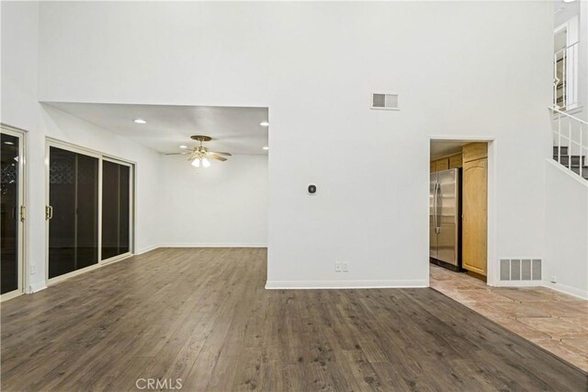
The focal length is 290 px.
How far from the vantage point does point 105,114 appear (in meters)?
4.52

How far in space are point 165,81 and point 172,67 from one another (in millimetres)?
217

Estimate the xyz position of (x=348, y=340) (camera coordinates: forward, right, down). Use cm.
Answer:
(260, 49, 130)

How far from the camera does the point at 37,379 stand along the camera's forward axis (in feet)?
6.64

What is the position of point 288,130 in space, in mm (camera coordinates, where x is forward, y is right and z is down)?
(4199, -87, -953)

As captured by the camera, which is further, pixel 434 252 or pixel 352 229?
pixel 434 252

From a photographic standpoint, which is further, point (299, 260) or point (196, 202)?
point (196, 202)

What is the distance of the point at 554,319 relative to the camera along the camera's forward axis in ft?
10.2

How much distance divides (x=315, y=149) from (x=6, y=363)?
148 inches

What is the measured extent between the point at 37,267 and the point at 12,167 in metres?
1.38

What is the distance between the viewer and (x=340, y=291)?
13.3 feet

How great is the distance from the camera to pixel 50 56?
3.99m

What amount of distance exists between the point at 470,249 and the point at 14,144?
6876 millimetres

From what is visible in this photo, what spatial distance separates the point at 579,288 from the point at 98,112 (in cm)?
724

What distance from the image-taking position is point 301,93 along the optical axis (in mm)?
4211

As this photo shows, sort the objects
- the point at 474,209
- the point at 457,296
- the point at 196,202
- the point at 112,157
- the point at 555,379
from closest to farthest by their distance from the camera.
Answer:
the point at 555,379 → the point at 457,296 → the point at 474,209 → the point at 112,157 → the point at 196,202

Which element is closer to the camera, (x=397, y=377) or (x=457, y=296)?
(x=397, y=377)

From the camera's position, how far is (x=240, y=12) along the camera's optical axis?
13.6 ft

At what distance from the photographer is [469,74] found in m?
4.36

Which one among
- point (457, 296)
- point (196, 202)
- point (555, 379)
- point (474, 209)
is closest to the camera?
point (555, 379)

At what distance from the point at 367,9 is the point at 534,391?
469cm

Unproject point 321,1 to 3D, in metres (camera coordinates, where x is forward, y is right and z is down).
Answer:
(4.20, 0.39, -2.82)

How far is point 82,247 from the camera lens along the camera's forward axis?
498 cm
